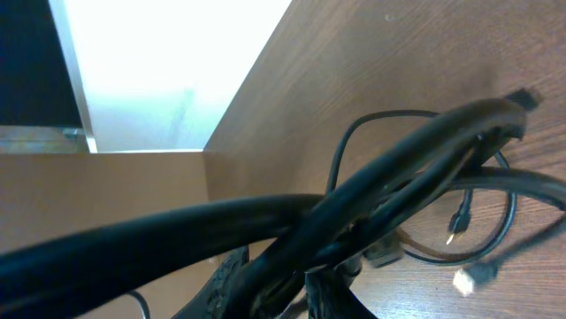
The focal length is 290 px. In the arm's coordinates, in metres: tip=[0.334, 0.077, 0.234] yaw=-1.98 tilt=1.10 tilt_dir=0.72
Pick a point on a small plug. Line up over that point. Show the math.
Small plug: pixel (476, 275)
Spot straight below the gripper: (564, 200)
Error right in the picture ~ -0.060 m
Error up in the picture ~ -0.081 m
Picture right, in the arm's axes = (cos(yaw), sin(yaw)) = (cos(-1.98), sin(-1.98)) = (-0.398, -0.917)
Picture up, in the arm's axes = (-sin(yaw), cos(yaw)) = (0.917, -0.398)
Move = error right * picture right + error up * picture up = -0.060 * (-0.398, -0.917) + (-0.081) * (0.917, -0.398) = (-0.050, 0.087) m
New position = tip + move = (0.334, 0.077) + (-0.050, 0.087) = (0.284, 0.164) m
Length of the move = sqrt((-0.050)**2 + 0.087**2) = 0.100 m
Lined up to begin with (within 0.02 m)? 0.100 >= 0.02, so no
